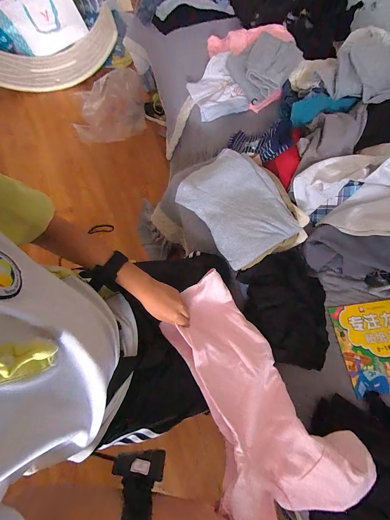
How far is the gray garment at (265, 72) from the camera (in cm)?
70.7
